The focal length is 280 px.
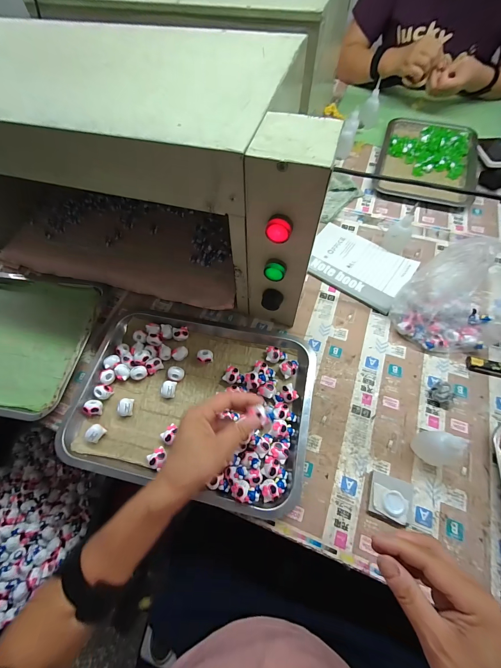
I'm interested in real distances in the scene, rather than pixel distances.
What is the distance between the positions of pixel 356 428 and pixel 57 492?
0.595 metres

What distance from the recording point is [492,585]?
328 millimetres

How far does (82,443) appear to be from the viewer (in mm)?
391

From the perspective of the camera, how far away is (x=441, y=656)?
8.24 inches

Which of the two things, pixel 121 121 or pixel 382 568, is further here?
pixel 121 121

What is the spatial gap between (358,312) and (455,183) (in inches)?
16.43

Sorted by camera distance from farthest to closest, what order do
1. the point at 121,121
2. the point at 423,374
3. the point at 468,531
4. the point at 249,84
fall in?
the point at 423,374 → the point at 468,531 → the point at 249,84 → the point at 121,121

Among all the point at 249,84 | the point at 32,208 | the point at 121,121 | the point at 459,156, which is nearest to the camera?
the point at 121,121

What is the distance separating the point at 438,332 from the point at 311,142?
1.196 ft

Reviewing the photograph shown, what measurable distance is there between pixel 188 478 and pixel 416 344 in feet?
1.341

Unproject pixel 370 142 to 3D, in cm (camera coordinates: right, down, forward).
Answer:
(30.7, -49.2, 73.9)

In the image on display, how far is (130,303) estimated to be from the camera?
515 mm

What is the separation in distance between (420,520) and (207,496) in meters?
0.273

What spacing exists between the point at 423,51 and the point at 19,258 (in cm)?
102.0

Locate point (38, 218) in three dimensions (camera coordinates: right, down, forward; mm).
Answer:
(-471, -256, 604)

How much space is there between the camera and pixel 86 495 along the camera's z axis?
542 mm

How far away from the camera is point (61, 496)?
0.546m

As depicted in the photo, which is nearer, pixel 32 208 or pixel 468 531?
pixel 468 531

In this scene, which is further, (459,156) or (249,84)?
(459,156)

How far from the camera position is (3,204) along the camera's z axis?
1.823 feet

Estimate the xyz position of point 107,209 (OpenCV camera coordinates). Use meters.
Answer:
(-0.325, -0.281, 0.624)

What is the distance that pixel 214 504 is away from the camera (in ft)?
1.168

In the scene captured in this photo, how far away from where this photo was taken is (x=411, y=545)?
9.82 inches
